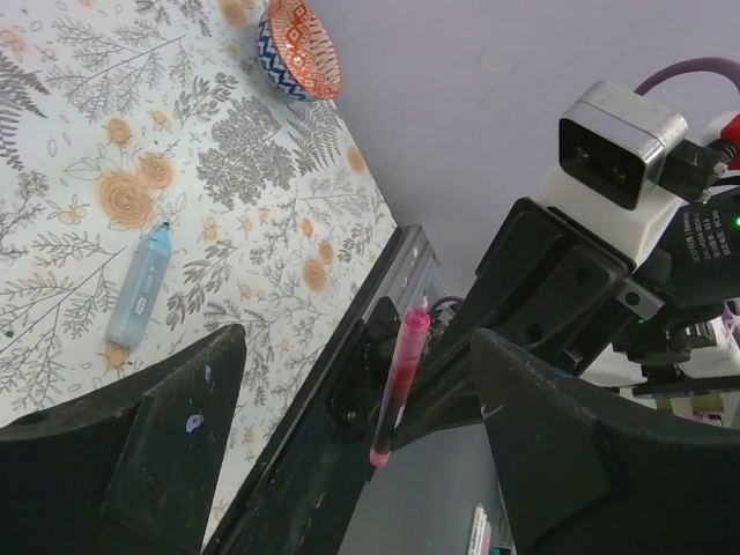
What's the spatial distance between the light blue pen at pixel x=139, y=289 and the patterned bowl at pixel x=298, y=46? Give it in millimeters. That's roughly 371 mm.
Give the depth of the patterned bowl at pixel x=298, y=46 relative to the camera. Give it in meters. The camera is 0.541 m from the patterned bowl at pixel x=298, y=46.
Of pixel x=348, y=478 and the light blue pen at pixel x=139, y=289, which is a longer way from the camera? The farther one is pixel x=348, y=478.
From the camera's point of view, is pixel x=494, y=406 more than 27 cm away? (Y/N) N
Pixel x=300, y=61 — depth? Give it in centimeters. 54.5 cm from the camera.
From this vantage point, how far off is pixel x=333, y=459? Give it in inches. The depth is 18.7 in.
